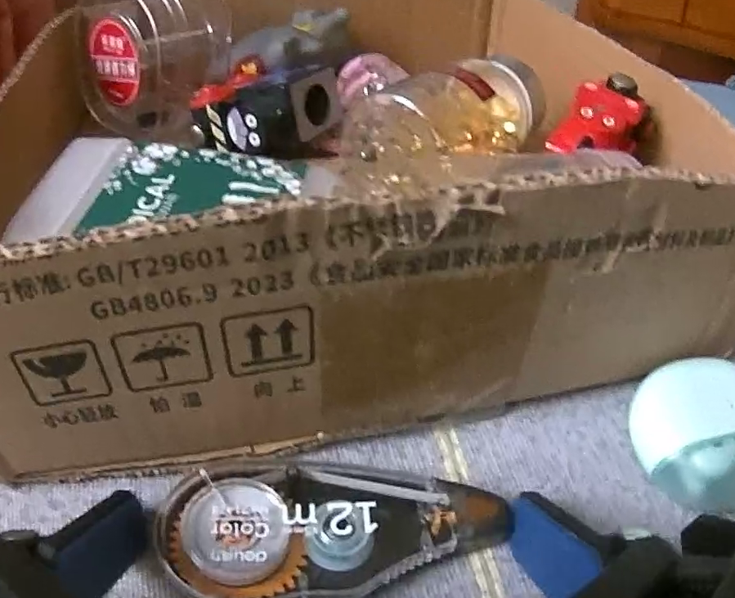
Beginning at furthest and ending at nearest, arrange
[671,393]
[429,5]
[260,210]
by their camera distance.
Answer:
[429,5] → [671,393] → [260,210]

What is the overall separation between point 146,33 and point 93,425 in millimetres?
176

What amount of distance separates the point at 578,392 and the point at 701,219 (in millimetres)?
69

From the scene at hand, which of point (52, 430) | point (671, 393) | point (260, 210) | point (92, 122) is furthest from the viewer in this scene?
point (92, 122)

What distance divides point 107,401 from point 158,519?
3.1 centimetres

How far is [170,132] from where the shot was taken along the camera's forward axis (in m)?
0.263

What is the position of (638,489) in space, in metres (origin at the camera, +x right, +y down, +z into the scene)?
(0.081, 0.054, 0.160)

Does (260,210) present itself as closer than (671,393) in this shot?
Yes

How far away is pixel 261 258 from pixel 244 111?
0.129m

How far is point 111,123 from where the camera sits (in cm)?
26.5

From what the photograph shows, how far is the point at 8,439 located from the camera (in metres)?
0.132

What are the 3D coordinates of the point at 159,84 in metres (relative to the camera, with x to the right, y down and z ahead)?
(-0.089, -0.095, 0.245)

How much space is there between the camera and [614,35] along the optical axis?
0.686m

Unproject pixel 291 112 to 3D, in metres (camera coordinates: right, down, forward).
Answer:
(-0.029, -0.073, 0.229)

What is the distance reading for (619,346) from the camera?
6.63 inches

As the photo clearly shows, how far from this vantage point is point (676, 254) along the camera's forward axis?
0.149 meters

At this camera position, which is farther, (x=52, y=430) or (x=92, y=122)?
(x=92, y=122)

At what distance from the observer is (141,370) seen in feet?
0.423

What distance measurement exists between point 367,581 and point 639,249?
105mm

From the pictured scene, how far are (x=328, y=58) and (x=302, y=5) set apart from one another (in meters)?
0.067

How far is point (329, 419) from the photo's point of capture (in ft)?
0.517

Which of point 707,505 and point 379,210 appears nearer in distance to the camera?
point 379,210

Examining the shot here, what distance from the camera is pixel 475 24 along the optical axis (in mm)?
342
